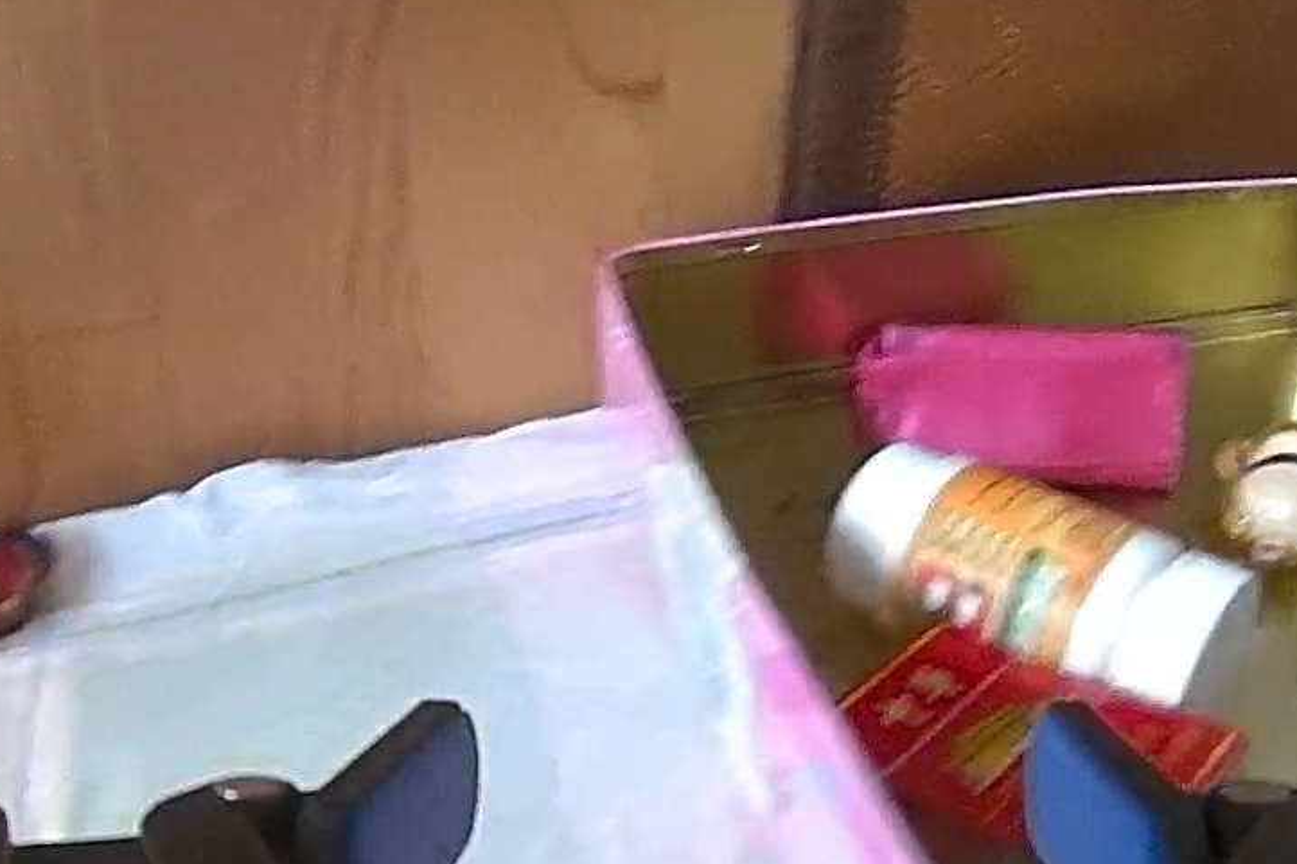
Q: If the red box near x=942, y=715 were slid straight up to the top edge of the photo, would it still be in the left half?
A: no
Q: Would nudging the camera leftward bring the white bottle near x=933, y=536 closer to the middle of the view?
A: no
